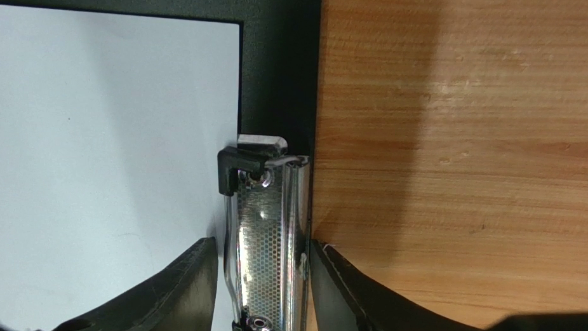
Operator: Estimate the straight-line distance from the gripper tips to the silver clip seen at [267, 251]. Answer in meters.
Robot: approx. 0.005 m
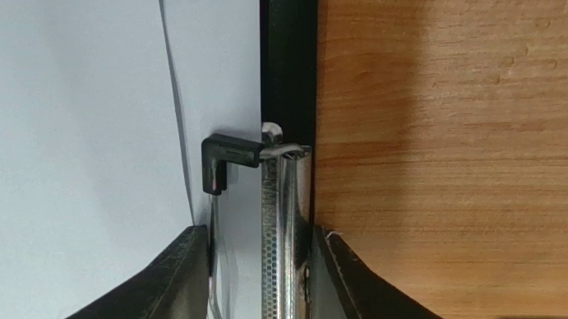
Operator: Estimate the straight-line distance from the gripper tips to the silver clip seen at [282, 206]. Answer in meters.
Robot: approx. 0.014 m
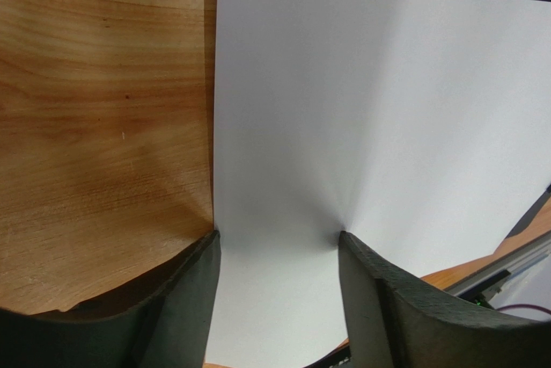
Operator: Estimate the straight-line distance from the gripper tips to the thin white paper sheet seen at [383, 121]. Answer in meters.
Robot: approx. 0.070 m
